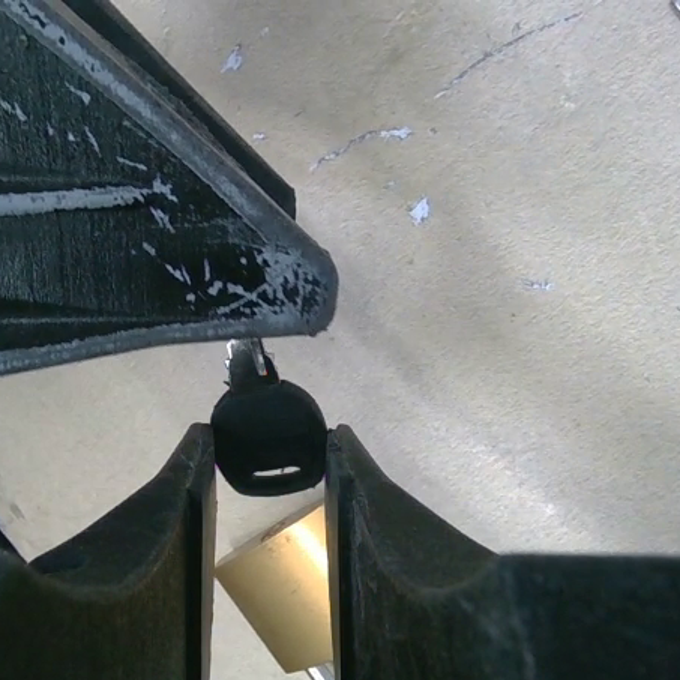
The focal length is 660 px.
Operator: Check whether the width of the small key seen at <266, 416> is under 0.43 in.
A. Yes B. No
Robot: B
Operator: How far does the small key seen at <266, 416> lie from the point of view of this shot?
A. 11 in B. 6 in C. 3 in
Robot: B
